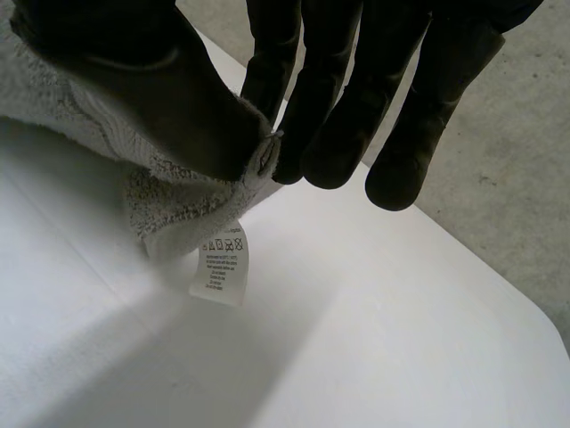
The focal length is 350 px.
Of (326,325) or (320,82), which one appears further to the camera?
(326,325)

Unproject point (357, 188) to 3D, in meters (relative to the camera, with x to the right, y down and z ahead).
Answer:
(0.114, -0.034, 0.528)

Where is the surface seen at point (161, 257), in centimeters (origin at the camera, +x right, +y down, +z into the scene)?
(-7.7, 3.0, 22.4)

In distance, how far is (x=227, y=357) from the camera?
200 millimetres

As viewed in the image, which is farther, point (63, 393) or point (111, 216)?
point (111, 216)

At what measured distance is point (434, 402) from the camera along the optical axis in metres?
0.263

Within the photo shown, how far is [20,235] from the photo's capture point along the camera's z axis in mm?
189

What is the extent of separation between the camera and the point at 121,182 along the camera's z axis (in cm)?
25.8

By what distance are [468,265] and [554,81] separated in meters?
0.294

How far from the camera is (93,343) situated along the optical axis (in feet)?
0.550

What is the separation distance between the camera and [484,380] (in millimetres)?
323

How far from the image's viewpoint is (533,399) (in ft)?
1.141

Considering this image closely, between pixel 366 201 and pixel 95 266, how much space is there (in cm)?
38.5

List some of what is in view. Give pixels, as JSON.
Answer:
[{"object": "towel", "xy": [169, 209]}, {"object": "white care label", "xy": [220, 265]}]

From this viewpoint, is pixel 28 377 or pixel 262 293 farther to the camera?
pixel 262 293

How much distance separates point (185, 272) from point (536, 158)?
0.564 metres

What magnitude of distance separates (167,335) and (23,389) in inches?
2.58

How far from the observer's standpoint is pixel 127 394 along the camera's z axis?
0.159m
